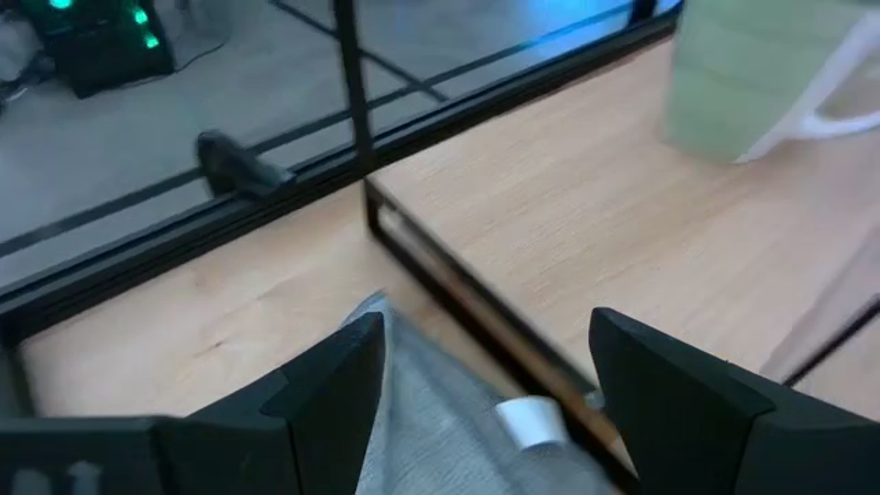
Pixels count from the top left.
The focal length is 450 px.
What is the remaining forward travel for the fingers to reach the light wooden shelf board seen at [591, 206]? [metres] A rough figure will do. approx. 0.13 m
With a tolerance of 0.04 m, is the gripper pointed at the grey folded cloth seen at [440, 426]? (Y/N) N
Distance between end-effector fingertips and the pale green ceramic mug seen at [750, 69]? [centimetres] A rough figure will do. approx. 20 cm
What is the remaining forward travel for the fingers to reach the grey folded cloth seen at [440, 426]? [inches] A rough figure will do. approx. 2 in
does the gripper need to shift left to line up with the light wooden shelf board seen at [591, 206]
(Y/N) N
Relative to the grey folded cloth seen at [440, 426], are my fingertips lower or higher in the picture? higher
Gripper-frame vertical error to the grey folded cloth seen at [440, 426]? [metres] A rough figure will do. down: 0.07 m
